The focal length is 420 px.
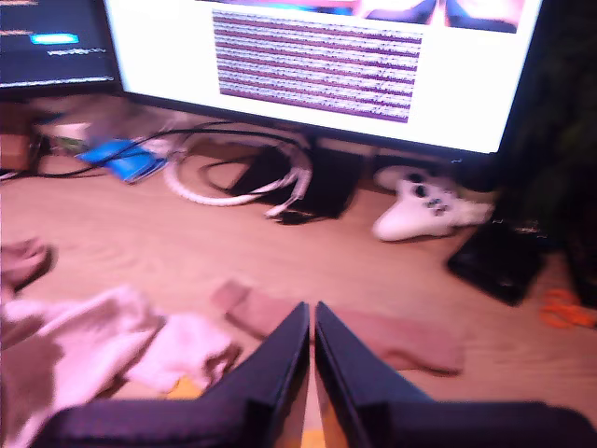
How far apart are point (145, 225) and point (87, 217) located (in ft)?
0.30

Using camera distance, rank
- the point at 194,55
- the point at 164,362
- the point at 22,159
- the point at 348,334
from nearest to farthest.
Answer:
the point at 348,334 < the point at 164,362 < the point at 194,55 < the point at 22,159

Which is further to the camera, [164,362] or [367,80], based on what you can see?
[367,80]

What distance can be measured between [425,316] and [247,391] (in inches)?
16.59

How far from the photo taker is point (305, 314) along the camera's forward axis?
0.12 meters

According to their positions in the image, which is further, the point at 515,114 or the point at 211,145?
the point at 211,145

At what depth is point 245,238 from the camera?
572 mm

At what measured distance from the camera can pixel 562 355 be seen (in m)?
0.43

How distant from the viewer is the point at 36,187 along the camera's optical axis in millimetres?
661

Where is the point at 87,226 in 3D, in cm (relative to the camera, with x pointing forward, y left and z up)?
(58.9, 30.2, 0.0)

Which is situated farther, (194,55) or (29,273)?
(194,55)

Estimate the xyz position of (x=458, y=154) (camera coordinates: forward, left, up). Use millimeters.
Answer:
(523, -190, 89)

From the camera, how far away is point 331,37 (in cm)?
49.6

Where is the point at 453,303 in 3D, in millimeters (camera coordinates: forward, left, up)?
(485, -171, -89)

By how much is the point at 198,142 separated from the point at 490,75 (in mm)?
502

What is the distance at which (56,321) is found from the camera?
38.0 centimetres

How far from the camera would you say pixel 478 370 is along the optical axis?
0.42 metres

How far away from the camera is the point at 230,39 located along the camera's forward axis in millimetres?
541

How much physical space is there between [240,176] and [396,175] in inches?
9.63

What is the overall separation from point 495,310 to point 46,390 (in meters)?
0.46

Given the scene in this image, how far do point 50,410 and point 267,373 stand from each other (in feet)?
1.22

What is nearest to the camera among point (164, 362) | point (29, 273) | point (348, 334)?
point (348, 334)

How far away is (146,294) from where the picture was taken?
496mm
